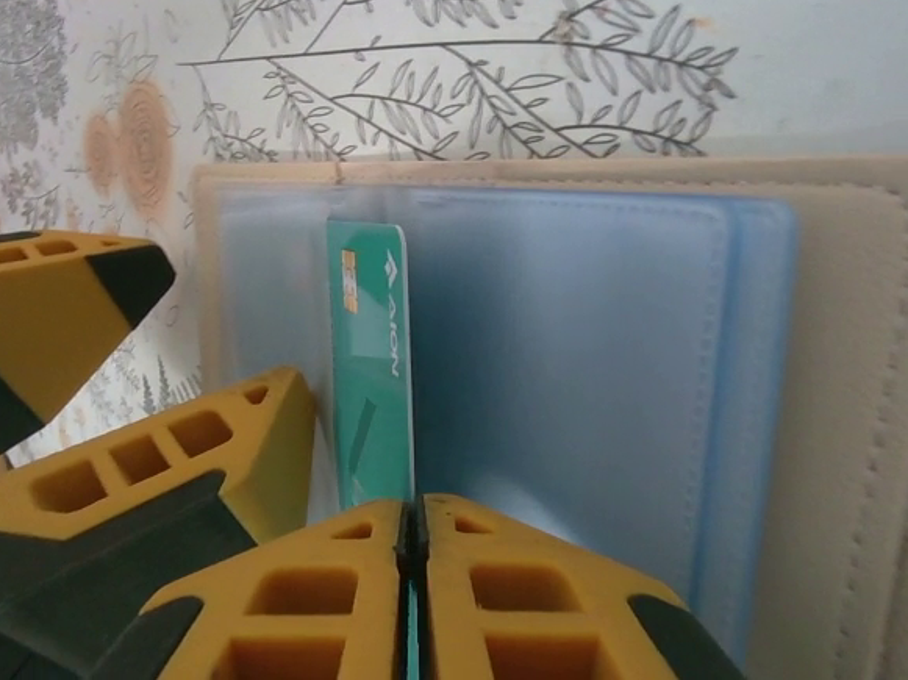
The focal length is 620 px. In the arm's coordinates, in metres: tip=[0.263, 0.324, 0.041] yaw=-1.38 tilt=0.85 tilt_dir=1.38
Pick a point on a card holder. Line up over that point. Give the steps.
Card holder: pixel (829, 399)
Going straight down, the gripper lands at: (501, 483)
Gap right in the image ≈ 0.046 m
Gap up in the image ≈ 0.025 m
Image right, in the arm's axes = (cos(yaw), sin(yaw)) = (cos(-1.38), sin(-1.38)) = (0.190, -0.982)
Image up, in the arm's axes = (-sin(yaw), cos(yaw)) = (0.982, 0.190)
Move = gap right * image right + gap up * image up = 0.046 * (0.190, -0.982) + 0.025 * (0.982, 0.190) = (0.033, -0.040) m
Target = tip + move = (0.263, 0.324) + (0.033, -0.040) = (0.296, 0.284) m
Length of the move = sqrt(0.033^2 + (-0.040)^2) = 0.052 m
Lined up before the move (within 0.02 m)? 0.052 >= 0.02, so no
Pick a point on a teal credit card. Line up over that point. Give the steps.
Teal credit card: pixel (374, 352)
Going straight down, the gripper lands at: (501, 483)
Gap right in the image ≈ -0.015 m
Gap up in the image ≈ 0.023 m
Image right, in the arm's axes = (cos(yaw), sin(yaw)) = (cos(-1.38), sin(-1.38)) = (0.190, -0.982)
Image up, in the arm's axes = (-sin(yaw), cos(yaw)) = (0.982, 0.190)
Move = gap right * image right + gap up * image up = -0.015 * (0.190, -0.982) + 0.023 * (0.982, 0.190) = (0.020, 0.019) m
Target = tip + move = (0.263, 0.324) + (0.020, 0.019) = (0.283, 0.343) m
Length of the move = sqrt(0.020^2 + 0.019^2) = 0.028 m
Lined up before the move (within 0.02 m)? 0.028 >= 0.02, so no
